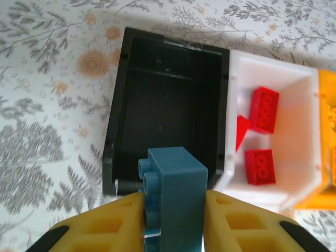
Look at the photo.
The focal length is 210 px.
Question: Between the white bin seen at column 273, row 65 and the black bin seen at column 118, row 115, which is nearer the lens?
Answer: Between the black bin seen at column 118, row 115 and the white bin seen at column 273, row 65, the one that comes first in depth is the black bin.

Question: Give me the range from the camera to the blue brick seen at column 176, row 178. Measure in cm.
Answer: Seen from the camera, the blue brick seen at column 176, row 178 lies at a depth of 7.7cm.

Question: From the black bin seen at column 118, row 115, how far is point column 67, row 209, in cm?
Answer: The vector from the black bin seen at column 118, row 115 to point column 67, row 209 has a length of 14.1cm.

Question: How far is the white bin seen at column 273, row 65 away from the orange-yellow bin seen at column 326, row 105, in cm?
Answer: In the real scene, the white bin seen at column 273, row 65 and the orange-yellow bin seen at column 326, row 105 are separated by 8.3cm, point to point.

